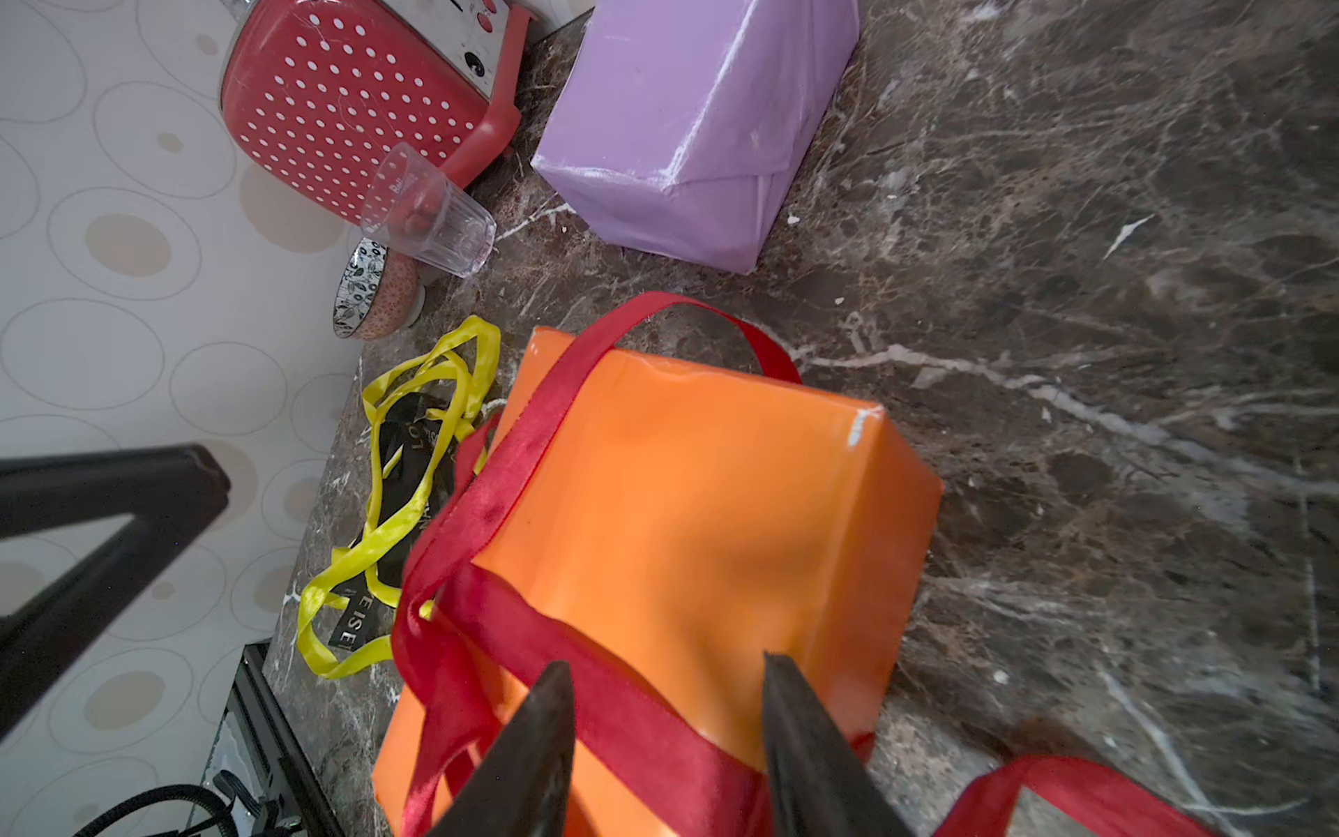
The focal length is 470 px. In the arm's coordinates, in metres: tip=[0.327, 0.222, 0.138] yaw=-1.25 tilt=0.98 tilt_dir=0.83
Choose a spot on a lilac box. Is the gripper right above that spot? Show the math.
Lilac box: pixel (699, 88)
Where the gripper would land: (711, 673)
Error right in the image ≈ -0.015 m
Error up in the image ≈ 0.215 m
Image right, in the arm's axes = (cos(yaw), sin(yaw)) = (cos(-1.25), sin(-1.25)) = (0.315, -0.949)
Image up, in the arm's axes = (-sin(yaw), cos(yaw)) = (0.949, 0.315)
Move = error right × image right + error up × image up = -0.015 × (0.315, -0.949) + 0.215 × (0.949, 0.315) = (0.199, 0.082) m
Target = tip + move = (0.327, 0.222) + (0.199, 0.082) = (0.526, 0.304) m
Distance to move = √(0.199² + 0.082²) = 0.215 m
Lined up (within 0.02 m)? 0.215 ≥ 0.02, so no
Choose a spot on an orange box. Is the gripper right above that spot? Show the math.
Orange box: pixel (718, 527)
Where the gripper would land: (711, 673)
Error right in the image ≈ 0.004 m
Error up in the image ≈ 0.030 m
Image right, in the arm's axes = (cos(yaw), sin(yaw)) = (cos(-1.25), sin(-1.25)) = (0.315, -0.949)
Image up, in the arm's axes = (-sin(yaw), cos(yaw)) = (0.949, 0.315)
Move = error right × image right + error up × image up = 0.004 × (0.315, -0.949) + 0.030 × (0.949, 0.315) = (0.030, 0.006) m
Target = tip + move = (0.327, 0.222) + (0.030, 0.006) = (0.357, 0.228) m
Distance to move = √(0.030² + 0.006²) = 0.031 m
Lined up (within 0.02 m)? 0.031 ≥ 0.02, so no
